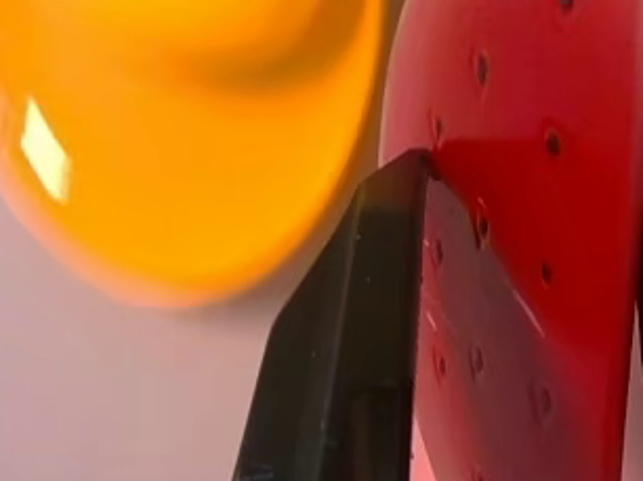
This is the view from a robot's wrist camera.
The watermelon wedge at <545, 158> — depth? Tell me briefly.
Somewhere near 10.0 centimeters.

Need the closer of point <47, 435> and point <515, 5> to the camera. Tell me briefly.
Point <515, 5> is nearer.

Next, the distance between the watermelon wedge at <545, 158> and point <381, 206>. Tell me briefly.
approx 2.2 centimeters

